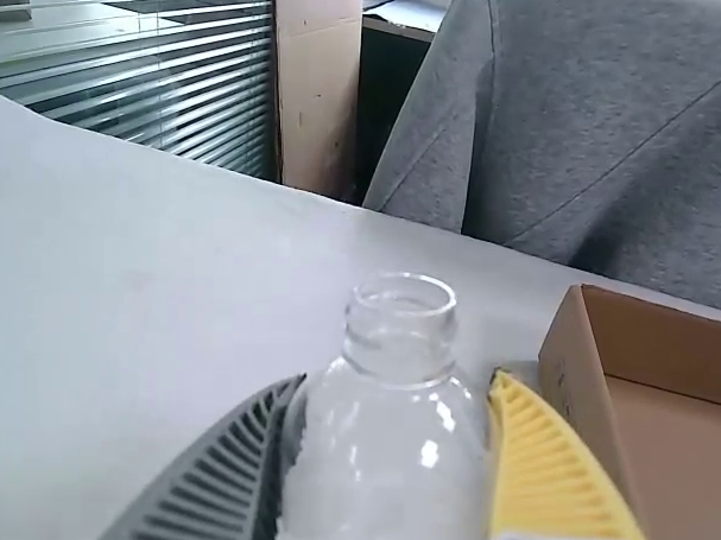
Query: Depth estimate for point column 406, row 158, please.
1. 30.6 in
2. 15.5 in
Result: 2
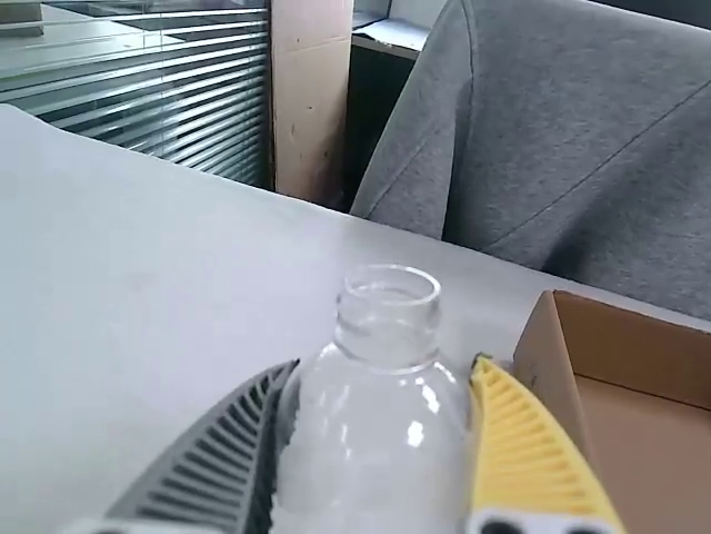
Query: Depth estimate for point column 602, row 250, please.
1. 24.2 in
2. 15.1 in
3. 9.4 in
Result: 2
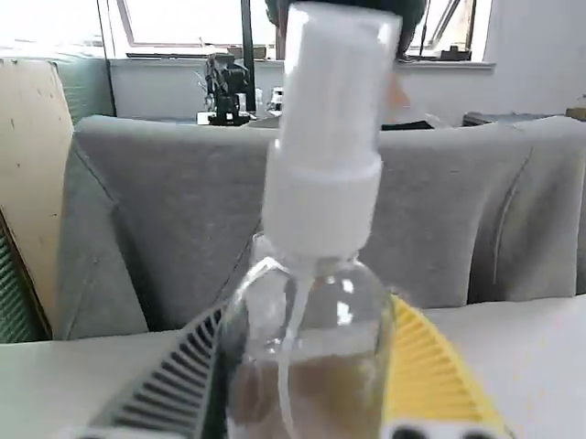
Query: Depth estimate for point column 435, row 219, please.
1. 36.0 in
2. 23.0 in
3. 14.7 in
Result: 3
